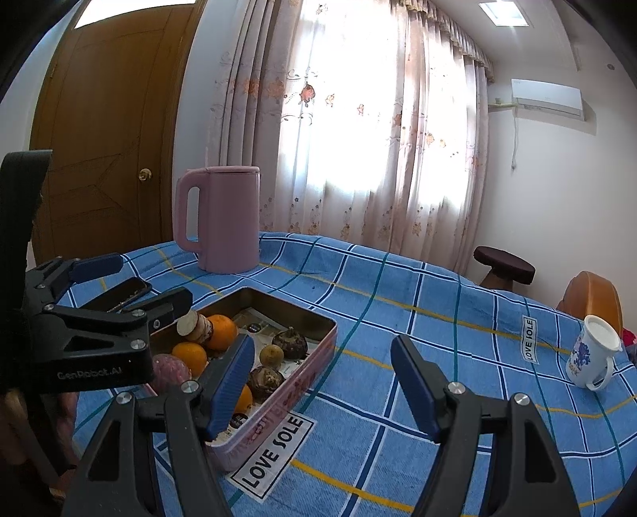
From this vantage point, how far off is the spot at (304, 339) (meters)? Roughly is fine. 0.28
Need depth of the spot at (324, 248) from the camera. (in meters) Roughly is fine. 0.51
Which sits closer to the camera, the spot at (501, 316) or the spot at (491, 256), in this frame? spot at (501, 316)
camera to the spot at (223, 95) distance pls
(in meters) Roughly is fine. 0.75
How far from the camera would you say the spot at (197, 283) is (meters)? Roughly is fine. 0.41
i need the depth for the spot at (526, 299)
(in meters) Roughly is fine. 0.35
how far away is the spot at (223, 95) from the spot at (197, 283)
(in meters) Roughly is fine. 0.84
